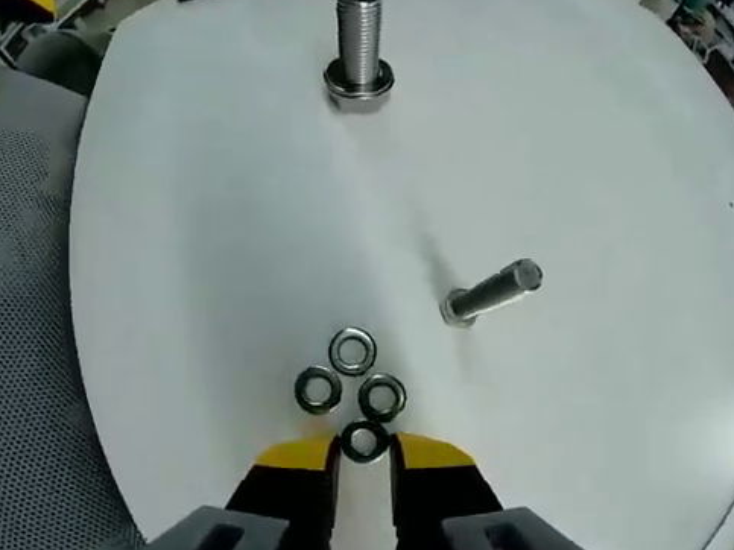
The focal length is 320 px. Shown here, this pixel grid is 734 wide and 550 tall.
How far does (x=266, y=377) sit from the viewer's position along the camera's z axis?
125 millimetres

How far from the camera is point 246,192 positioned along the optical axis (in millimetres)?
145

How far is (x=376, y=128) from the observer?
15.7 cm

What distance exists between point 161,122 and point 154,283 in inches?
4.34

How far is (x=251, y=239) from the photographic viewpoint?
0.457 ft

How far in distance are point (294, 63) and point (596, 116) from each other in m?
0.220

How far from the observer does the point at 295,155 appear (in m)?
0.151

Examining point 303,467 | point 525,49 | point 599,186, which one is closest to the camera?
point 303,467

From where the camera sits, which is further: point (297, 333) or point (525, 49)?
point (525, 49)

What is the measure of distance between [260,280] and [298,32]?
18.6cm

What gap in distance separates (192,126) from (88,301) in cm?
11.9

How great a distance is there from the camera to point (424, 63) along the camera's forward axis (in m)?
0.173

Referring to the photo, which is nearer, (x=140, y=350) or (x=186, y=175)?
(x=140, y=350)

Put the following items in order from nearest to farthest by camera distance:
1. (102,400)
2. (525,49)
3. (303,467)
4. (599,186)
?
(303,467) < (102,400) < (599,186) < (525,49)

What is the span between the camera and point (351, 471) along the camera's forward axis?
11.6 cm

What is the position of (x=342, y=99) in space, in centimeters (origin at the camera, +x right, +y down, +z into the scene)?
(-1.2, -9.2, 15.0)

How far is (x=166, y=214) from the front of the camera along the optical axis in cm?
14.2

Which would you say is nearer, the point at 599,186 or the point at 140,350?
the point at 140,350

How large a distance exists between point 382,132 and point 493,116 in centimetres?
7.0

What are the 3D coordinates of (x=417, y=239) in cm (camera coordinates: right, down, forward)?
(2.2, -1.6, 14.2)

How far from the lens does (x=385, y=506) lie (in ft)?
0.368

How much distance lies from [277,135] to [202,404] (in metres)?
0.138

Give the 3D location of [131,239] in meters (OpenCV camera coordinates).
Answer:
(-0.126, -0.022, 0.138)
